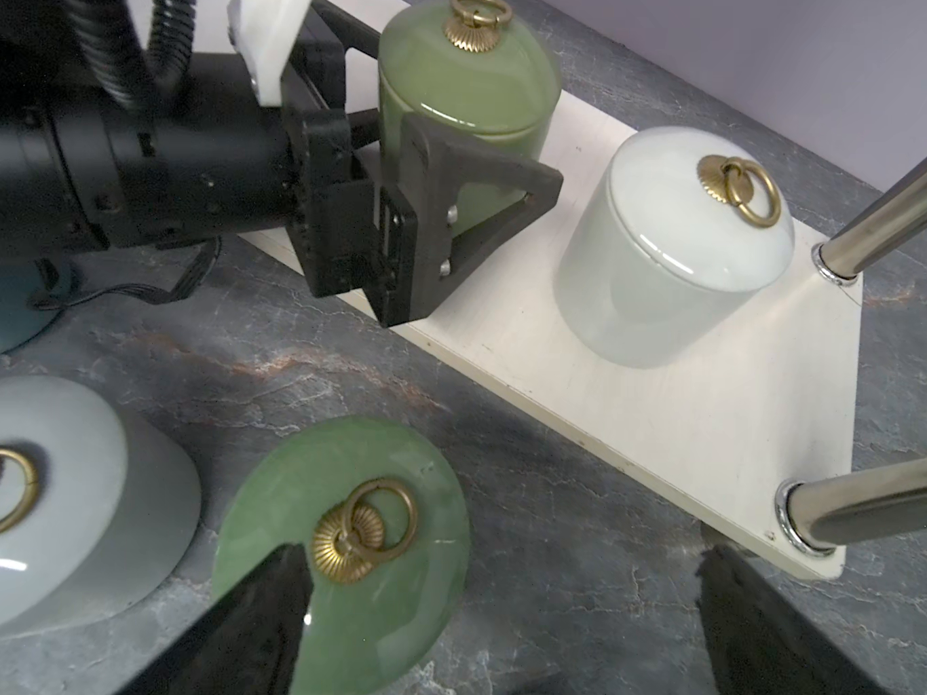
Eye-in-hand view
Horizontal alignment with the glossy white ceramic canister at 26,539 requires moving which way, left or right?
left
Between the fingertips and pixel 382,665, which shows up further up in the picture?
the fingertips
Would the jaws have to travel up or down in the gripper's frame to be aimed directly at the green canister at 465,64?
up
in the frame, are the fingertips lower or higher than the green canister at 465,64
lower
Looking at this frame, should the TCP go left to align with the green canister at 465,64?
yes
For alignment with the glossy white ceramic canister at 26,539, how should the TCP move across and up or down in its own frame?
5.5 inches to the left and 1.0 inches down
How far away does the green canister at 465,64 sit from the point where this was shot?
roughly 6.3 inches
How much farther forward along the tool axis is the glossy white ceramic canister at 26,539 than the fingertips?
roughly 1.1 inches
